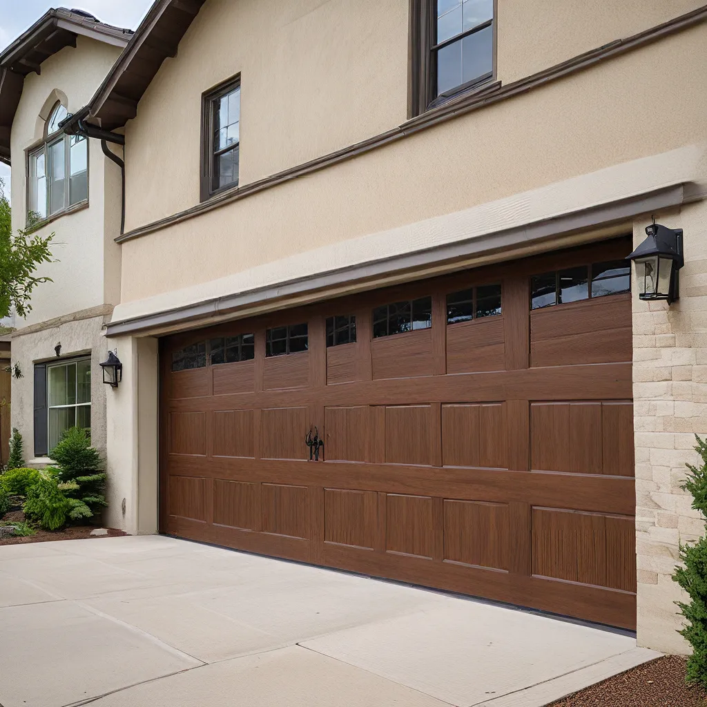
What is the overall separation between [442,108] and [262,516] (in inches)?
193

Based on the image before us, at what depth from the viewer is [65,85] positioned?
1332 cm

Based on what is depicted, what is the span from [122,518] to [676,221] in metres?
8.55

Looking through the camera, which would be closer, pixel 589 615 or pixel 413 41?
pixel 589 615

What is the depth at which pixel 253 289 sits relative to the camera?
9000mm

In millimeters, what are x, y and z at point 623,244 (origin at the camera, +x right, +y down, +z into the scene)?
(1950, -792, 5867)

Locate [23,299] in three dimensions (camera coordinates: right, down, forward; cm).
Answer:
(-562, -92, 1380)

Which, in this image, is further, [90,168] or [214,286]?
[90,168]

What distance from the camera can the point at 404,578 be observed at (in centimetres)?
743

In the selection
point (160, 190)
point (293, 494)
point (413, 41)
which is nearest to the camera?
point (413, 41)

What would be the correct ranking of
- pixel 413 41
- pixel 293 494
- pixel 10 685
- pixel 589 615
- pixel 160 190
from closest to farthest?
1. pixel 10 685
2. pixel 589 615
3. pixel 413 41
4. pixel 293 494
5. pixel 160 190

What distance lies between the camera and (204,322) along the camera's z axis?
10.0 m

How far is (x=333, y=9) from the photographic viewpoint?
8344 millimetres

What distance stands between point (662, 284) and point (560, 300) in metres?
1.16

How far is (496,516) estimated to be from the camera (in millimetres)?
6625

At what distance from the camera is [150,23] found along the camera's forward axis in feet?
33.9

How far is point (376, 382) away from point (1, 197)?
10701 mm

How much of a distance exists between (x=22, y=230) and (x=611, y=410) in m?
11.4

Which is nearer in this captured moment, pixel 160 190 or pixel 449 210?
pixel 449 210

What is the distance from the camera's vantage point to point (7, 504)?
40.0 ft

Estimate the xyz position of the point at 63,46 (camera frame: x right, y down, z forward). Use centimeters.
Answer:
(-477, -506, 1337)

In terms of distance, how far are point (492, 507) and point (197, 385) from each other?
16.6 ft

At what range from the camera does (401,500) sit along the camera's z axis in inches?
295
